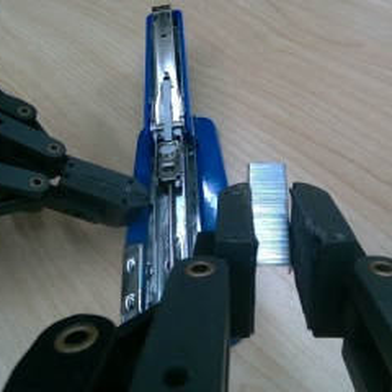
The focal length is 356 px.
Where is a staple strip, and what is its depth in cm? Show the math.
Pixel: (268, 210)
Opposite edges: (266, 164), (276, 264)
Size in pixels = sqrt((276 - 266)^2 + (264 - 164)^2) = 100 px
Physical size ≈ 2.8 cm
Distance from the camera = focal length * physical size / size in pixels = 356 * 2.8 / 100 = 10.0 cm
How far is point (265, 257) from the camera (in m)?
0.091
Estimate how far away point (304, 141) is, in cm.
22.0
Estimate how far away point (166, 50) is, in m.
0.221
